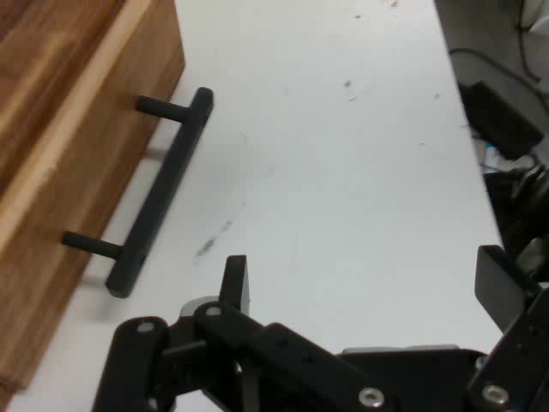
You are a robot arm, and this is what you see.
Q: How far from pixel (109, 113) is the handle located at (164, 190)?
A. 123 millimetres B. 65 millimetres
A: B
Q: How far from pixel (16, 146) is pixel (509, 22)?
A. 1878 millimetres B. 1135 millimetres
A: A
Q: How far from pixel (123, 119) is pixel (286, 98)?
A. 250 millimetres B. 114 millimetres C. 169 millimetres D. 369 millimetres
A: C
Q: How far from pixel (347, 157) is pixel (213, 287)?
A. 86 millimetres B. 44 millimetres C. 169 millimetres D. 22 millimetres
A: C
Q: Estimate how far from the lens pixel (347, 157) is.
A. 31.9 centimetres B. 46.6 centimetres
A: B
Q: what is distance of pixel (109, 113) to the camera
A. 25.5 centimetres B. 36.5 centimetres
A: B
